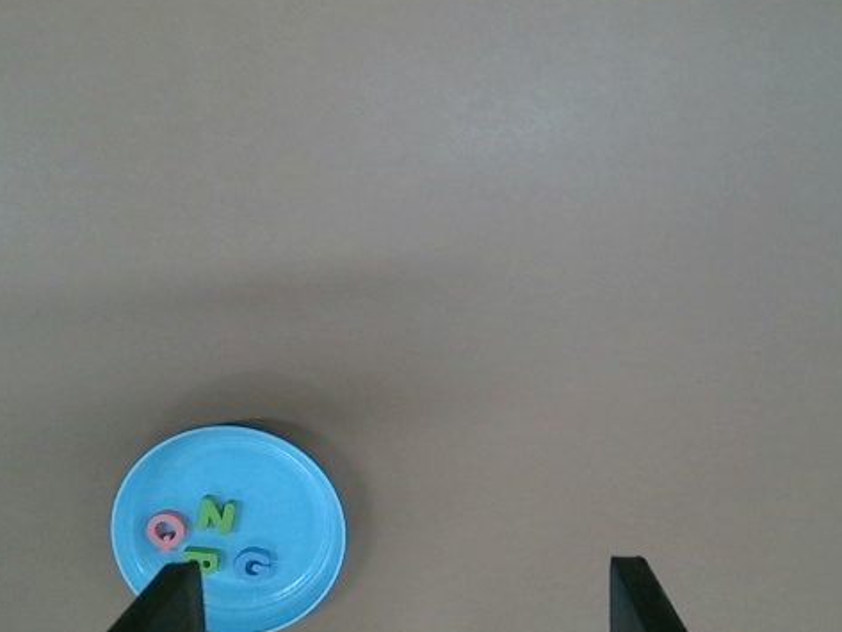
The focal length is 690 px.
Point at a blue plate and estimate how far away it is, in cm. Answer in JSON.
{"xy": [303, 511], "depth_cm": 60.8}
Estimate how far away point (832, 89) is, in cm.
56.5
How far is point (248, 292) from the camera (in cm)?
57.4
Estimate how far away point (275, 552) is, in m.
0.614
